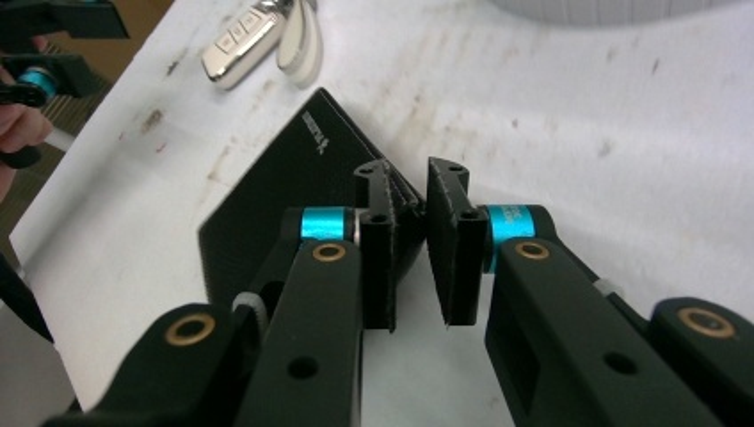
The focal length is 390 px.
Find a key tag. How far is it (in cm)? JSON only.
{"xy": [299, 48], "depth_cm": 21.4}
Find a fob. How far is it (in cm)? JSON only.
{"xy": [244, 43], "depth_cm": 25.7}
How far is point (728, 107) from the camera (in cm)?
10.6
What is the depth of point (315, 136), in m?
0.162
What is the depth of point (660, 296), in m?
0.095
